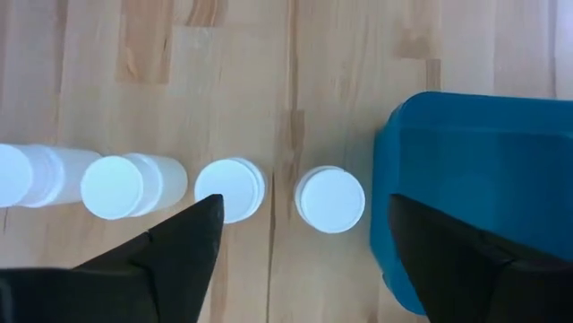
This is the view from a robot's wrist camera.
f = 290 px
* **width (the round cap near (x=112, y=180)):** 34 mm
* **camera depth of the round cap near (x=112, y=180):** 163 mm
